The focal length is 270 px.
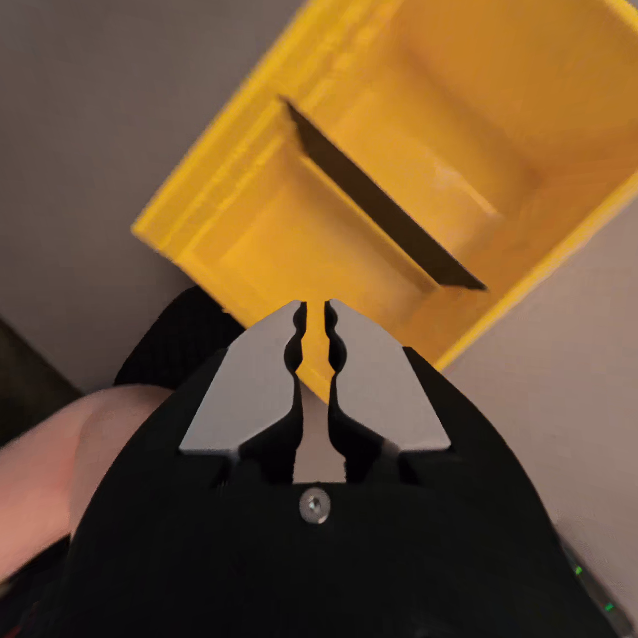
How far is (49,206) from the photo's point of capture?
11.65 inches

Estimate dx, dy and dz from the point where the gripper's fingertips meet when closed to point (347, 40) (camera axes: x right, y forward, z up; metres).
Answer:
(0.022, 0.045, 0.191)

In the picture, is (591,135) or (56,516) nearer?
(591,135)

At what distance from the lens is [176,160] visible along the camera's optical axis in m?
0.278

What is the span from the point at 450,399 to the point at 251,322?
190 millimetres

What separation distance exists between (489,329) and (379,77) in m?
0.259

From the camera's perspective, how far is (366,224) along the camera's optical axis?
0.860 ft

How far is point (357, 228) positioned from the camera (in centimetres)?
26.3

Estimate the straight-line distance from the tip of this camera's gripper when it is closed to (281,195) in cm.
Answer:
17.1

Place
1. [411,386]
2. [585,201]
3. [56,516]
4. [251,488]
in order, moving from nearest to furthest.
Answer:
[251,488] → [411,386] → [585,201] → [56,516]

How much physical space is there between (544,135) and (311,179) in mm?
190

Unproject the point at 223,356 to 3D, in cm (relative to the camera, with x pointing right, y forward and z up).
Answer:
(-3.3, 9.3, -1.3)

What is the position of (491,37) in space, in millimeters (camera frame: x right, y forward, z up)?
(116, 180, 189)

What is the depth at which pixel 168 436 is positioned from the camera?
6.6cm

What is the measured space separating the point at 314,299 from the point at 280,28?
0.260m

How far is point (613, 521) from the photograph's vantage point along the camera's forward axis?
0.275m

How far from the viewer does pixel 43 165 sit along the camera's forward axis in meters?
0.292

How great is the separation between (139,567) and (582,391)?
14.26 inches

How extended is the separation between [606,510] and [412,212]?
1.183 ft

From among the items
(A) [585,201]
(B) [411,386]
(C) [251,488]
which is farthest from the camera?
(A) [585,201]

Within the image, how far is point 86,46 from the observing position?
27.5 cm

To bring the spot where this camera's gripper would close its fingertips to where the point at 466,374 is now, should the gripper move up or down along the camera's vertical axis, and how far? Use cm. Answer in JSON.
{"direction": "down", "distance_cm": 6.3}

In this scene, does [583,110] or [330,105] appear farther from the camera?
[330,105]

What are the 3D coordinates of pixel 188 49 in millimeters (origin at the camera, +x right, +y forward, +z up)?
(-129, 266, 267)

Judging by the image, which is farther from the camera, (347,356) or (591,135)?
(591,135)

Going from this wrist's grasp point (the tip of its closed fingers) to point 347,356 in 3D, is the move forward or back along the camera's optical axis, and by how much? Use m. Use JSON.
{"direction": "back", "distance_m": 0.053}

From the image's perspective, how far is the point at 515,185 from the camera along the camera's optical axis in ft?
0.811
